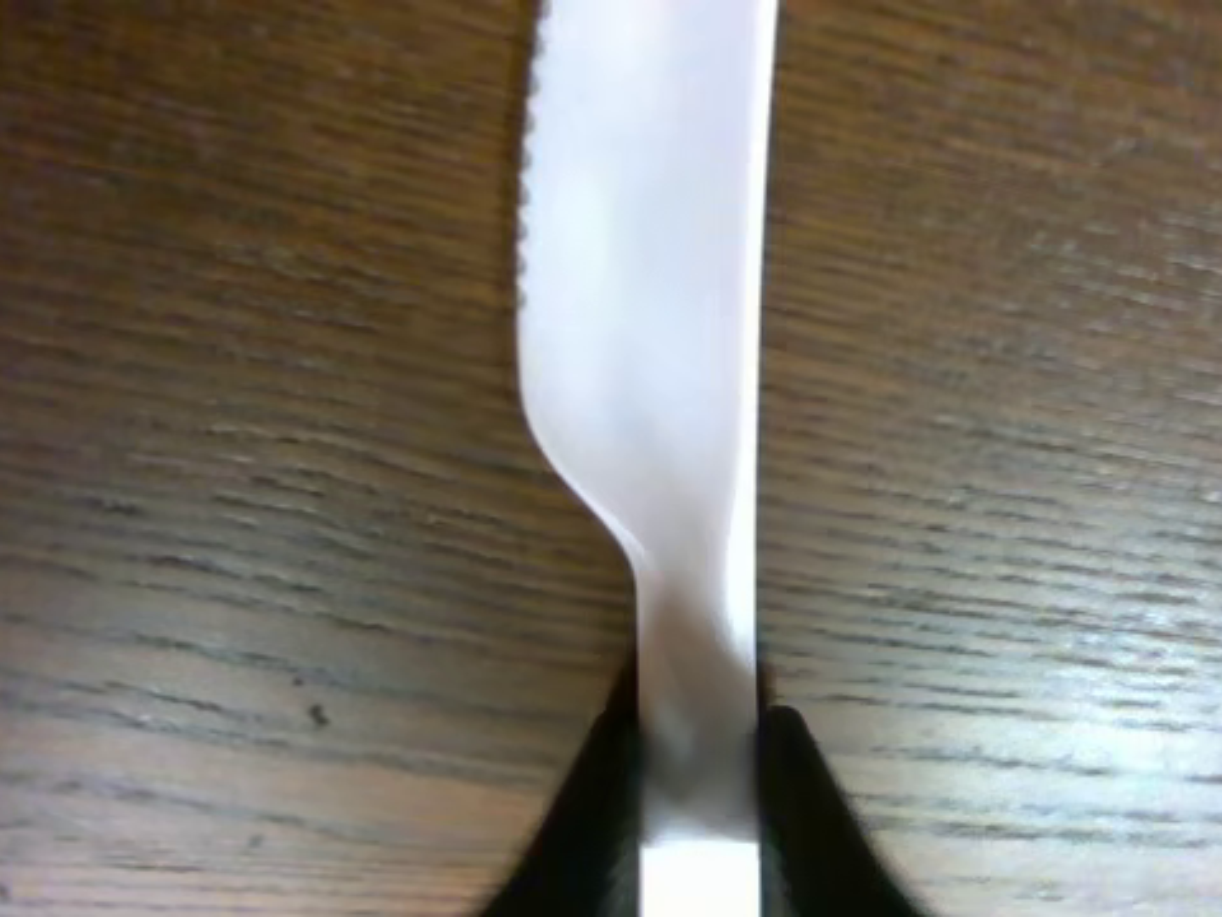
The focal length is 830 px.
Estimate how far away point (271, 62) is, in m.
0.071
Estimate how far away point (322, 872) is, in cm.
10.4
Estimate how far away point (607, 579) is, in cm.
9.1
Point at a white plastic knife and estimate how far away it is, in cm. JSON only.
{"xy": [650, 72], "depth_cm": 7.2}
